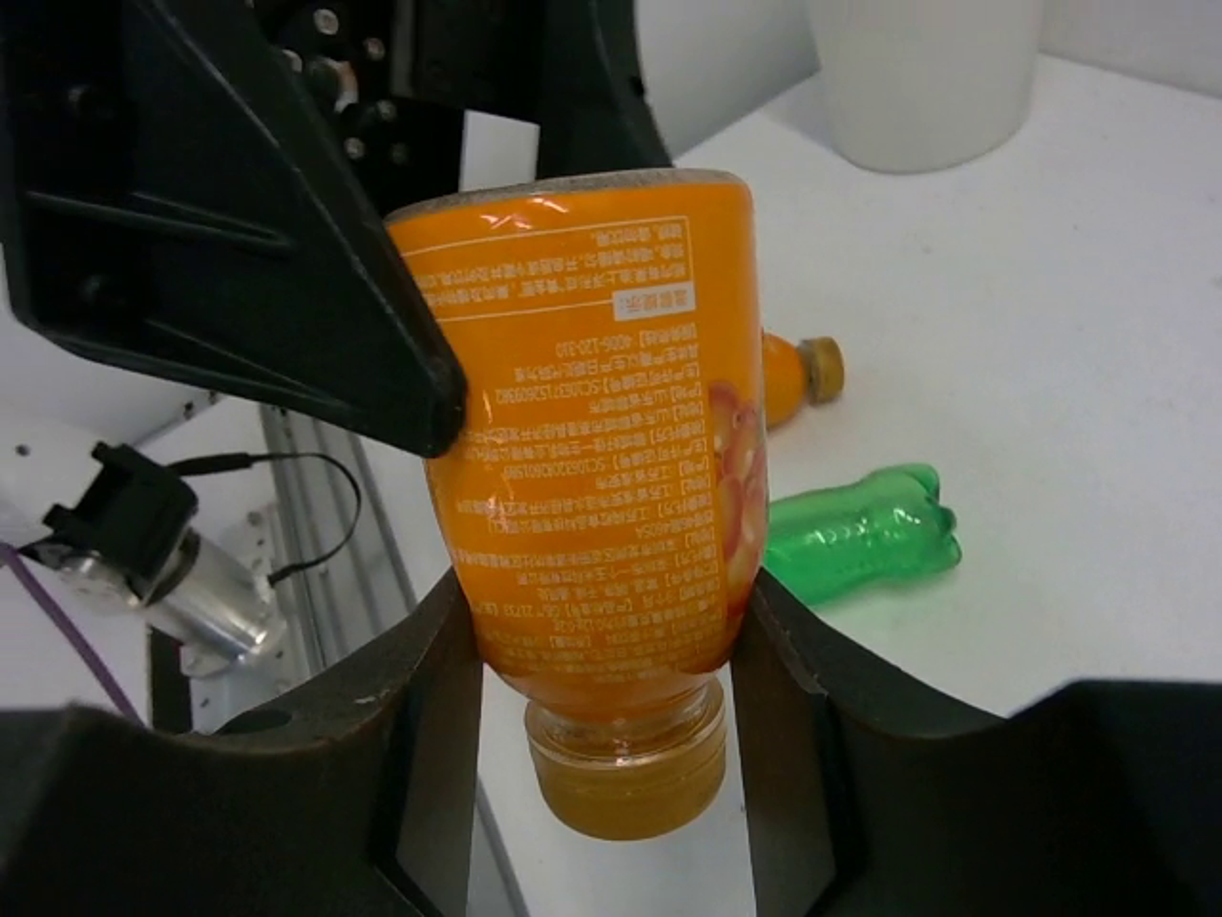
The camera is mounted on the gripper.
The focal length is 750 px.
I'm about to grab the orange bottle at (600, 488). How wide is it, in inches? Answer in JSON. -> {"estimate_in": 2.2}
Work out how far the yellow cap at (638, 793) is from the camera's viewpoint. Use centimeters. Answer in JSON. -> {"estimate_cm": 14.1}
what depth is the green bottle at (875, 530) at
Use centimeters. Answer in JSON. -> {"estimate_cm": 38.7}
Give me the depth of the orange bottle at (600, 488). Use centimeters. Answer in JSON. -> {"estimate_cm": 11.5}
